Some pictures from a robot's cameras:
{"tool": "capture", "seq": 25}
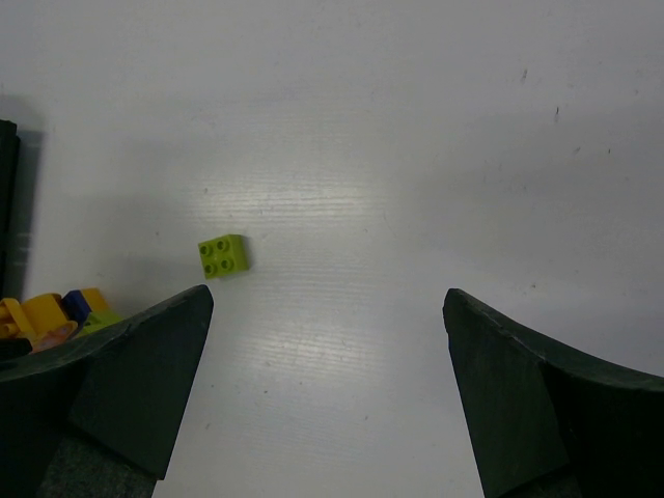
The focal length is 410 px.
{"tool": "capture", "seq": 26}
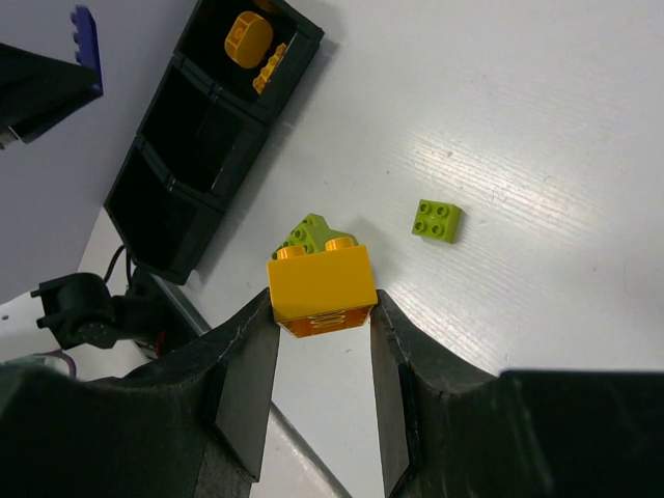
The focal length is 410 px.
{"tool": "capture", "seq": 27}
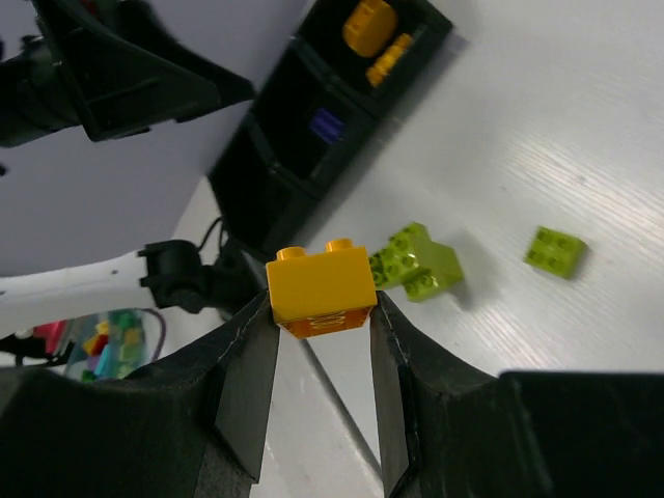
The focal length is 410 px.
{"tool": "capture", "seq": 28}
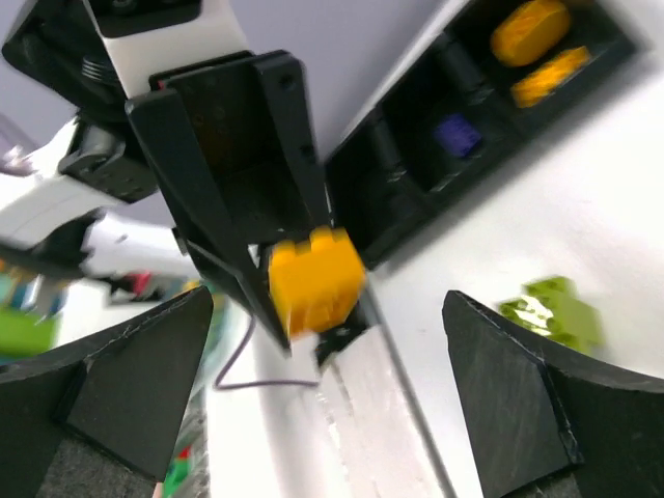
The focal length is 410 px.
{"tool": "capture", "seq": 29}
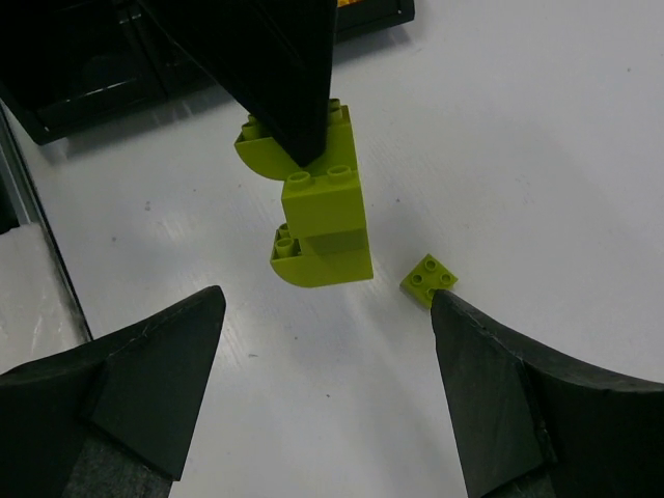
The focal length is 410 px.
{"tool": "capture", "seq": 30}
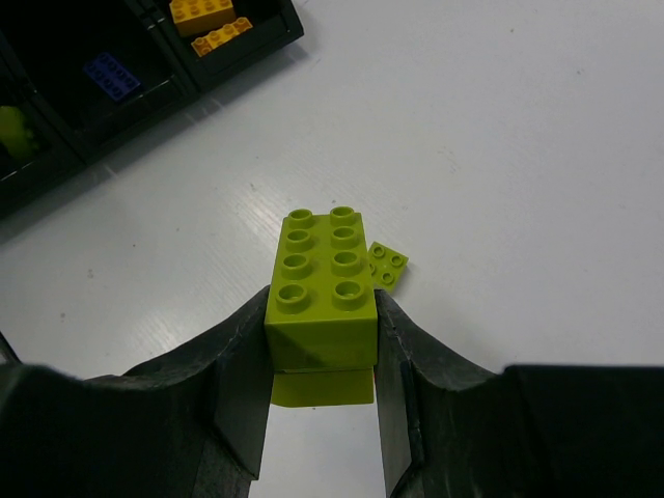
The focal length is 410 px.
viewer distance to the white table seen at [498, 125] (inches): 15
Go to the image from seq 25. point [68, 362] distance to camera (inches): 3
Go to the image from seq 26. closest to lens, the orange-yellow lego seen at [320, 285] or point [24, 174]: orange-yellow lego seen at [320, 285]
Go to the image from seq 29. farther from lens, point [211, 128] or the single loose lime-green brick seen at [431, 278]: point [211, 128]
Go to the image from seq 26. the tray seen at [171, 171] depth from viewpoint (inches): 20
